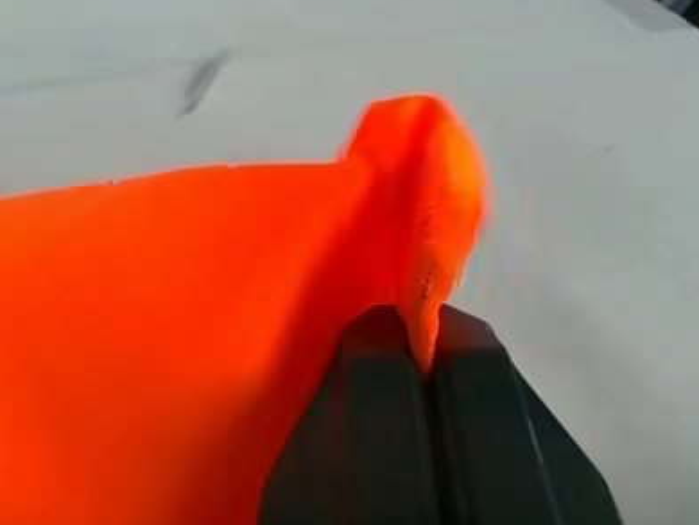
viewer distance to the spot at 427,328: 7.6 cm
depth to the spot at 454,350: 7.4 cm
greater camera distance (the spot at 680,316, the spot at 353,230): the spot at 680,316
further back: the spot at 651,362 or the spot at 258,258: the spot at 651,362
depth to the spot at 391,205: 10.2 cm
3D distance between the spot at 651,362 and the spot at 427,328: 18.0 cm
